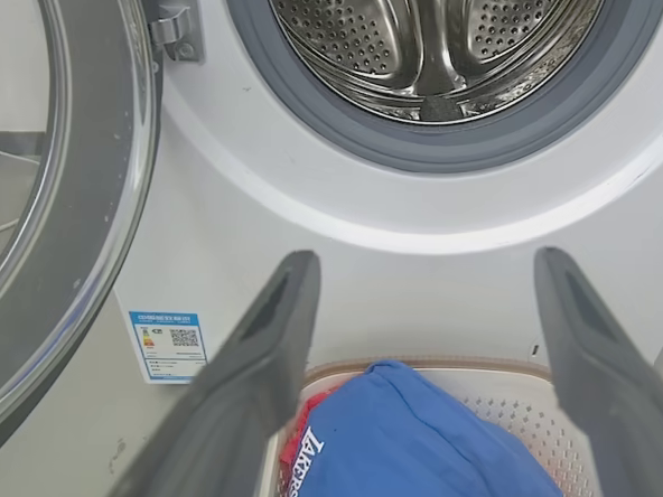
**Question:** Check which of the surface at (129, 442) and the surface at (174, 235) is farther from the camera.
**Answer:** the surface at (129, 442)

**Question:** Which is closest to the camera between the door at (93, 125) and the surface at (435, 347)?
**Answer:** That would be the door at (93, 125).

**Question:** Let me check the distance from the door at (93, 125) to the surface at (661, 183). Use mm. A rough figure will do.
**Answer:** My estimate is 458mm.

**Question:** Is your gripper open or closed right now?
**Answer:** It is open.

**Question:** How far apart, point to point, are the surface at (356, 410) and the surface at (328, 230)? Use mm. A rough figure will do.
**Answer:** They're about 168mm apart.

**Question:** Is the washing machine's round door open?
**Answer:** Yes, the round door is swung open to the left.

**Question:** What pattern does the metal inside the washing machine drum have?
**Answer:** The drum's metal is dotted with many small round holes.

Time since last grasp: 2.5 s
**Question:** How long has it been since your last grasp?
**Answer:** It has been 2.5 seconds since the last grasp.

